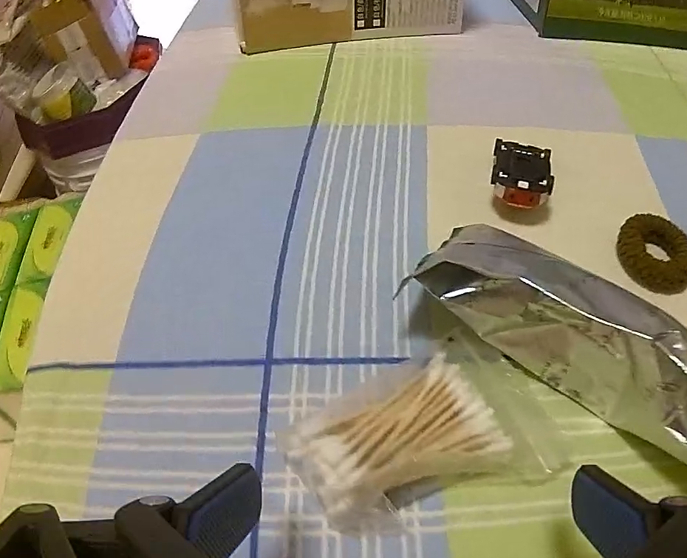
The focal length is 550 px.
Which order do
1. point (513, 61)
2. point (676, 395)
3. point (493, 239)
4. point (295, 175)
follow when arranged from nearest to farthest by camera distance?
point (676, 395), point (493, 239), point (295, 175), point (513, 61)

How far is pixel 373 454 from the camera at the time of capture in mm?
183

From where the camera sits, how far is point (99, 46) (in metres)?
0.79

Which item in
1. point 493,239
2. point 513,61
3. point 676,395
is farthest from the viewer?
point 513,61

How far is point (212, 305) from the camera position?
258mm

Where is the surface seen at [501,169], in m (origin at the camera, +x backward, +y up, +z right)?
(-0.276, 0.058, 0.080)

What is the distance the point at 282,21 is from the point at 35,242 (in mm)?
378

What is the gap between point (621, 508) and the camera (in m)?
0.10

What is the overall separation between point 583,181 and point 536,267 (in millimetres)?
141

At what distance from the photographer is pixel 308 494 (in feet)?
0.65

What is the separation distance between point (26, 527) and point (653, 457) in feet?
0.72

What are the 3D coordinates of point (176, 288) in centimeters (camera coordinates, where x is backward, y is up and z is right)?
(-26.6, -0.3, -8.3)

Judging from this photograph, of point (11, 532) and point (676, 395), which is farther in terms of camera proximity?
point (676, 395)

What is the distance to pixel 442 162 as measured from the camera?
316 millimetres

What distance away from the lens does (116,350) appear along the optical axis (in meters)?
0.24

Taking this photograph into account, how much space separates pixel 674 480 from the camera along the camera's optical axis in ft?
0.61

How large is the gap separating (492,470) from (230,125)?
26.9 centimetres

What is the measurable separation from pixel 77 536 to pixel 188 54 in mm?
420

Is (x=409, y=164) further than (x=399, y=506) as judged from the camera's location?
Yes

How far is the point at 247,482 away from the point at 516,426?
12.4 cm

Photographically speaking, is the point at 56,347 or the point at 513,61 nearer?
the point at 56,347

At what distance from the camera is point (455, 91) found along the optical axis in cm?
36.7

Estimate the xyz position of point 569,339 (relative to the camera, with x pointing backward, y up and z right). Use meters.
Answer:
(-0.193, -0.022, 0.084)
